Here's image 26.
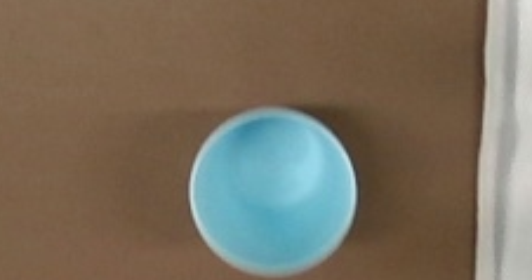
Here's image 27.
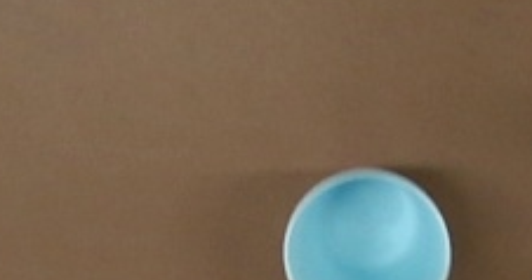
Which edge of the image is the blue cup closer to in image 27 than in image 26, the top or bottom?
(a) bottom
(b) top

a

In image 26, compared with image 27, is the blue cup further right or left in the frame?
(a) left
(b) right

a

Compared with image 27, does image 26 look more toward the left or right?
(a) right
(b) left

a

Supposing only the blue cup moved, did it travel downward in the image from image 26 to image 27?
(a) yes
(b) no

a

